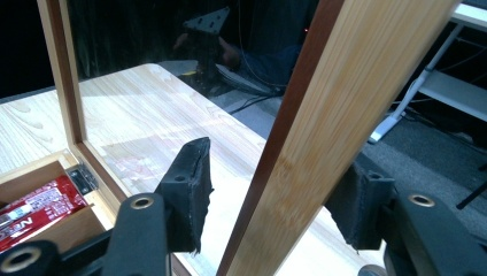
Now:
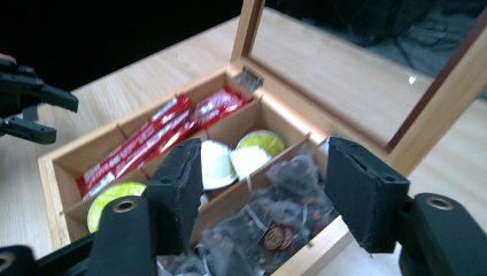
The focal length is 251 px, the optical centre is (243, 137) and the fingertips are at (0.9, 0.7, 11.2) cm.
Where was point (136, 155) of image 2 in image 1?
out of view
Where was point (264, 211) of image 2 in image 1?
out of view
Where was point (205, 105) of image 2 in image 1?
[17, 207]
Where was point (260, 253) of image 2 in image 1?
out of view
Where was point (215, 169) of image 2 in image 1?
out of view
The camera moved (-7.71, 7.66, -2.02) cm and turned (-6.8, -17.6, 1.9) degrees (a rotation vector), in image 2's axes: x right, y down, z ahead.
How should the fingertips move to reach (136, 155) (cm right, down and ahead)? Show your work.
Same point in image 1: out of view, so can't triangulate
Depth ≈ 25.0 cm
Right of the camera = (x - centre x) · depth / focal length = (136 - 243) · 25.0 / 251 = -10.7 cm
Down from the camera = (y - centre y) · depth / focal length = (155 - 137) · 25.0 / 251 = 1.8 cm
Offset = (right, down, depth) - fingertips = (-10.7, 1.8, 25.0) - (0.9, 0.7, 11.2) = (-11.6, 1.1, 13.8) cm
If I closed now, would that point be between the fingertips? no
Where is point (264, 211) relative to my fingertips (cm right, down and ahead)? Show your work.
Same point in image 1: out of view, so can't triangulate
Depth ≈ 18.7 cm
Right of the camera = (x - centre x) · depth / focal length = (264 - 243) · 18.7 / 251 = 1.6 cm
Down from the camera = (y - centre y) · depth / focal length = (211 - 137) · 18.7 / 251 = 5.5 cm
Offset = (right, down, depth) - fingertips = (1.6, 5.5, 18.7) - (0.9, 0.7, 11.2) = (0.7, 4.8, 7.5) cm
If I closed now, would that point be between the fingertips? no
